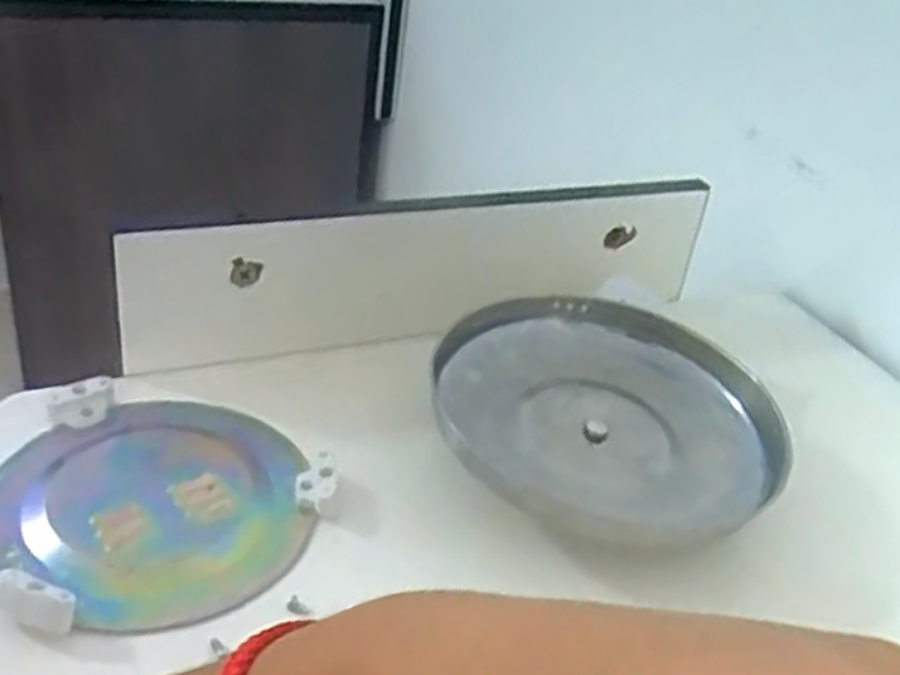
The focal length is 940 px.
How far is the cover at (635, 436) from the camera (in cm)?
52.3
